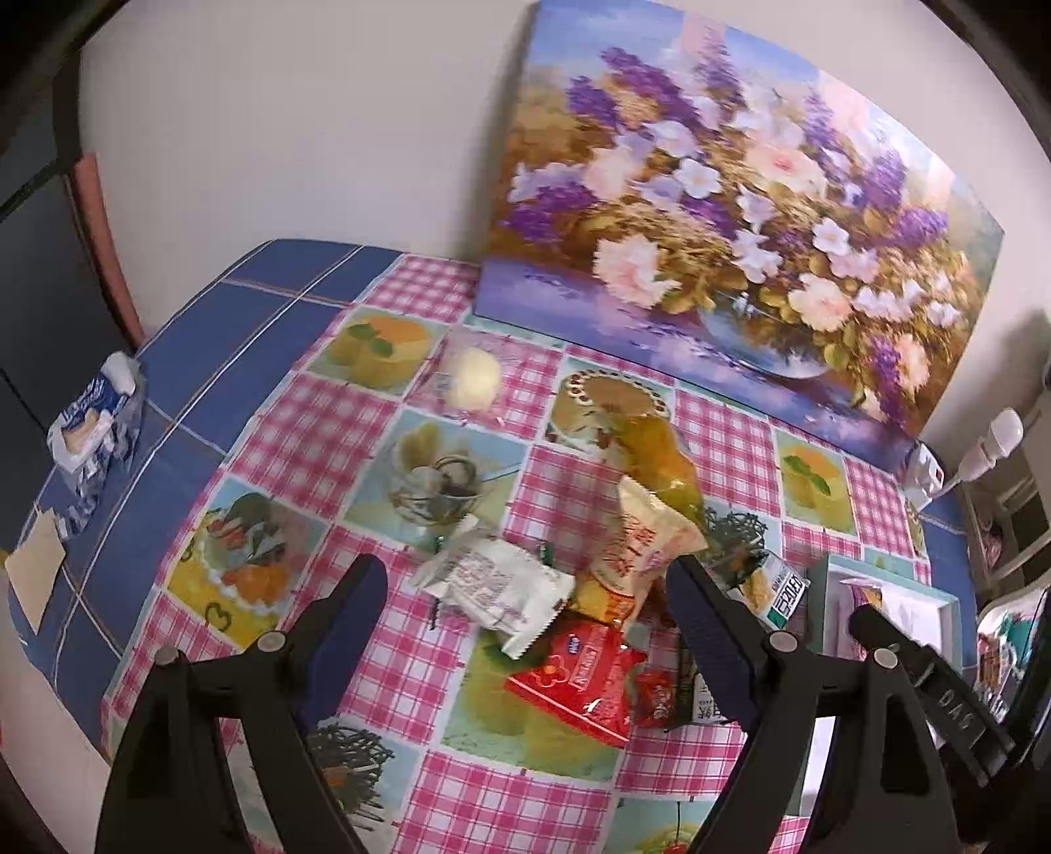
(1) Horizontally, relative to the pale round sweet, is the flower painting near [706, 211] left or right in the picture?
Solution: right
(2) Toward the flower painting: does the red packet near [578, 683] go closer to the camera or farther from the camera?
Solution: farther
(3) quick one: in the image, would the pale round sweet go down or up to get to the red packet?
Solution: down
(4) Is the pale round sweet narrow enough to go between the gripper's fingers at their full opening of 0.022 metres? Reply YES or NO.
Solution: NO.
